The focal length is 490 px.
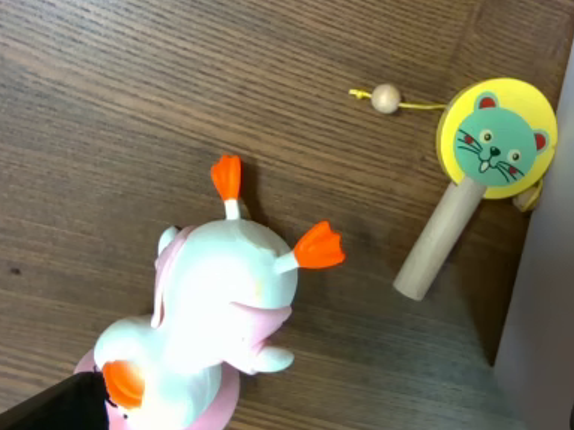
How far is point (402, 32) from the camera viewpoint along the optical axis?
189mm

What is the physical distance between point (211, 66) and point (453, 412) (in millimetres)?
210

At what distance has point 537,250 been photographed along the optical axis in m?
0.20

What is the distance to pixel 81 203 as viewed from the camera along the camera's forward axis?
21.6 centimetres

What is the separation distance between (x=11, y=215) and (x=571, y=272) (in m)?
0.23

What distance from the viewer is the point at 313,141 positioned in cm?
20.4

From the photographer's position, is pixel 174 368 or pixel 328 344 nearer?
pixel 174 368

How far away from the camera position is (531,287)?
0.20 metres

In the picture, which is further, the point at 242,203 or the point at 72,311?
the point at 72,311

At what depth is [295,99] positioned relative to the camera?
0.652 ft

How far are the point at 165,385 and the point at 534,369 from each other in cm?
15.0

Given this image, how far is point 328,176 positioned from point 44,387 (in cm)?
17.3

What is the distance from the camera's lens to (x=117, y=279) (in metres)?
0.23

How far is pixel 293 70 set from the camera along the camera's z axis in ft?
0.64

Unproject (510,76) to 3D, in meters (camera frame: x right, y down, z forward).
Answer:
(0.093, -0.058, 0.193)

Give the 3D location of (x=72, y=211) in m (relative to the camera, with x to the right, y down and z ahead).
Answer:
(-0.090, -0.001, 0.217)

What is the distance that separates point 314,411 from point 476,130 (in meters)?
0.16

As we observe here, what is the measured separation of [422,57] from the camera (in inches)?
7.55

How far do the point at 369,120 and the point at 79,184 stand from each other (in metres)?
0.12

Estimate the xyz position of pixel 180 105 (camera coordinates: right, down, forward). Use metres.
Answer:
(-0.042, -0.044, 0.201)
